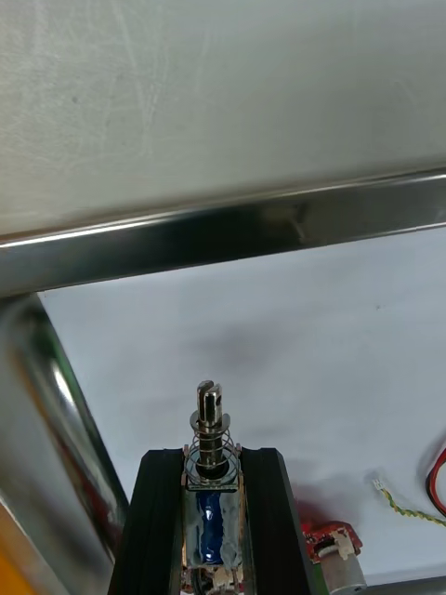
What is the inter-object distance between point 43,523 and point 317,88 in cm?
15.8

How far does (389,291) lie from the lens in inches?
4.48

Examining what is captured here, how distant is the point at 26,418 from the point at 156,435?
0.149 ft

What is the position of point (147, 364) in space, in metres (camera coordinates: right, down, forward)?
(-0.022, 0.025, 0.120)

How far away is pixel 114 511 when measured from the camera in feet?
0.486

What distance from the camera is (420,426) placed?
0.143 meters

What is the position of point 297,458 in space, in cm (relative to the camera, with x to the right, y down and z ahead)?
(3.4, 6.9, 14.7)

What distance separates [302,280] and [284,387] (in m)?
0.042

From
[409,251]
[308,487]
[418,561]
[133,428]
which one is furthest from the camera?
[418,561]

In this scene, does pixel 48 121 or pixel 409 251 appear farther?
pixel 409 251

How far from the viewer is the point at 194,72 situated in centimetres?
8.4

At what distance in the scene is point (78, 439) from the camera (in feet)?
0.422

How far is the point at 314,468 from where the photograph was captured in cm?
15.1

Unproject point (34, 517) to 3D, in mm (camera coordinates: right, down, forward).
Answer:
(-60, 76, 120)

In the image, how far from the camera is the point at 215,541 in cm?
8.9

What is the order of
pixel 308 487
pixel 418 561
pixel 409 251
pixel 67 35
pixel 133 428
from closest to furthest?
pixel 67 35
pixel 409 251
pixel 133 428
pixel 308 487
pixel 418 561

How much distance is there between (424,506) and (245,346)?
0.132 m

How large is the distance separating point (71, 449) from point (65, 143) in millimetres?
101

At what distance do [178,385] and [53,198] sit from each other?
7.1 cm

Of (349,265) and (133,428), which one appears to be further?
(133,428)

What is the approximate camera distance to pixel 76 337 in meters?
0.113

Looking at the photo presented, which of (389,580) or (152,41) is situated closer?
(152,41)

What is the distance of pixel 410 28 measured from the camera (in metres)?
0.083
